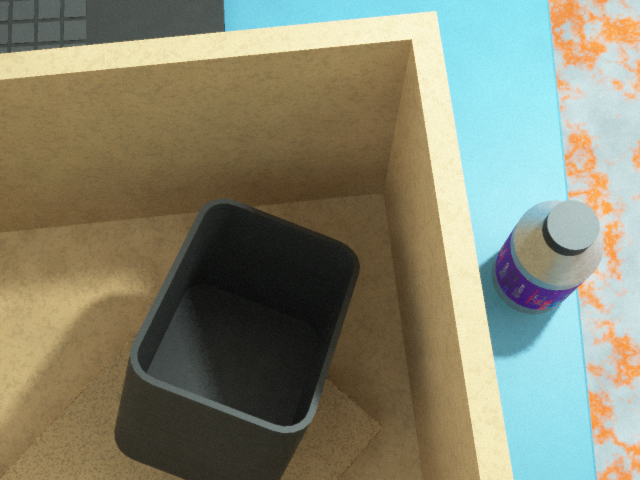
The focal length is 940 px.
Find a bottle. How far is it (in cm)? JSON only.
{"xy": [548, 255], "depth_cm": 55.1}
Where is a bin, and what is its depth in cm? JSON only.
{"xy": [235, 347], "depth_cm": 58.3}
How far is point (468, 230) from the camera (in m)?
0.424
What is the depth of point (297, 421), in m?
0.522
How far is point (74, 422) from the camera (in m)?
0.586
